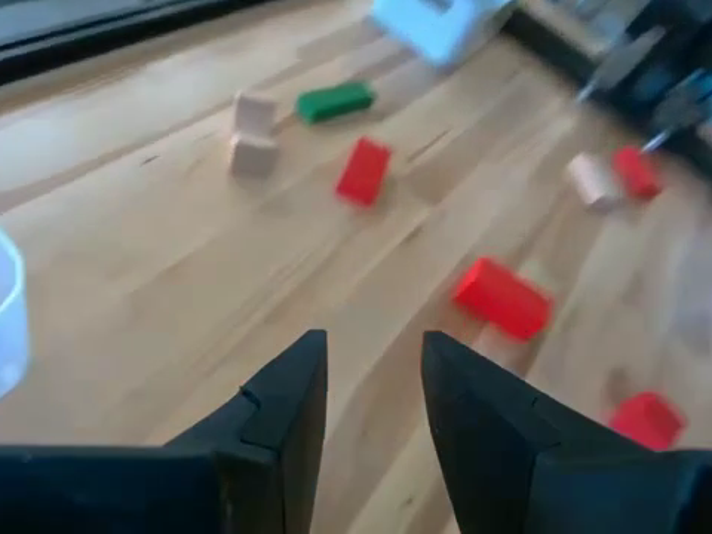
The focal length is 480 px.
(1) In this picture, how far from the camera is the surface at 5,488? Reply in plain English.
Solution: Approximately 34 millimetres.
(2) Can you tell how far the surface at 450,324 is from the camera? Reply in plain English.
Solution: It's 350 millimetres away.
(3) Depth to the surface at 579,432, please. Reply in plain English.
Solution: 64 millimetres from the camera.
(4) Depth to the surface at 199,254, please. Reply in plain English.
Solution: Approximately 310 millimetres.
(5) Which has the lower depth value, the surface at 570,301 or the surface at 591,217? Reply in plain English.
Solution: The closer one is the surface at 570,301.
